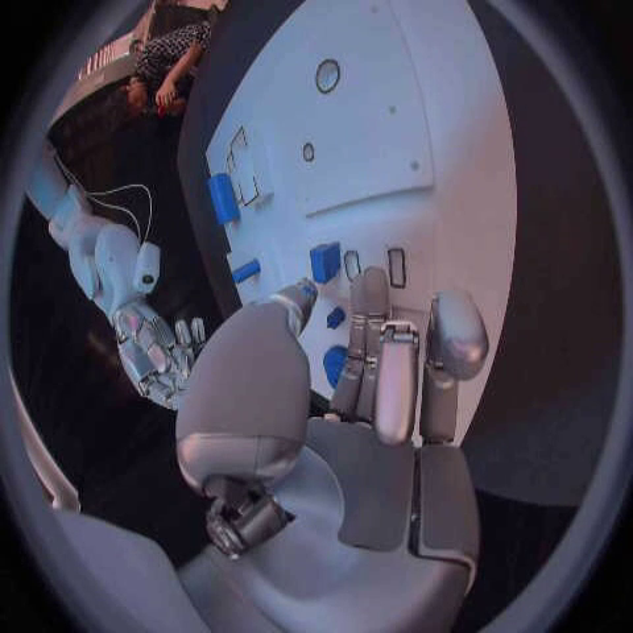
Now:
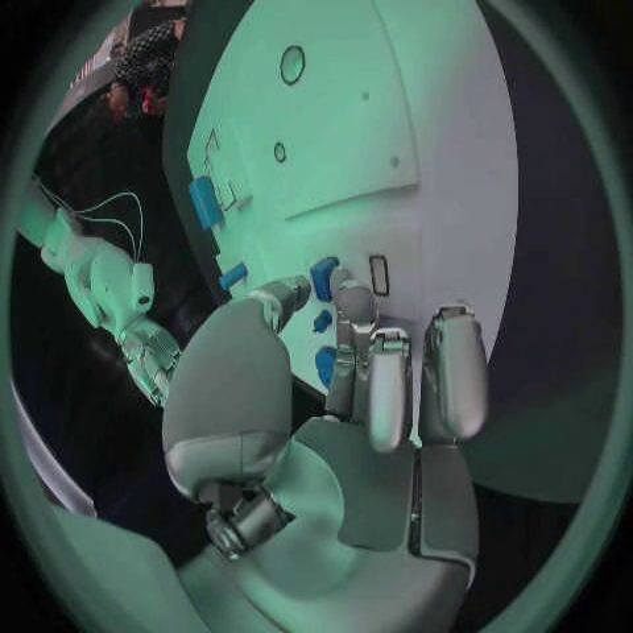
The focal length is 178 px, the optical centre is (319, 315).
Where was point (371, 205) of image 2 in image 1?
[391, 204]
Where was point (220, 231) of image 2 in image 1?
[234, 229]
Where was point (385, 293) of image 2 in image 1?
[401, 285]
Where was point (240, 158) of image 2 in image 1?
[265, 157]
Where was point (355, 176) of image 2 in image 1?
[379, 177]
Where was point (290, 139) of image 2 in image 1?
[320, 141]
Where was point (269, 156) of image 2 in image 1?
[297, 155]
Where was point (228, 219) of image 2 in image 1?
[244, 217]
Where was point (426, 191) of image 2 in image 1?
[440, 193]
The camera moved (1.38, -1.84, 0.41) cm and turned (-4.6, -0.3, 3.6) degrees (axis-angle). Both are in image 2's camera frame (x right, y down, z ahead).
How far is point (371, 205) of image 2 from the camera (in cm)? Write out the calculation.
Same point in image 1: (391, 204)
Lens distortion: too large to triangulate
Depth ~ 9.5 cm
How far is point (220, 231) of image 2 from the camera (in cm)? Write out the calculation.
Same point in image 1: (234, 229)
Lens distortion: too large to triangulate
Depth ~ 25.8 cm
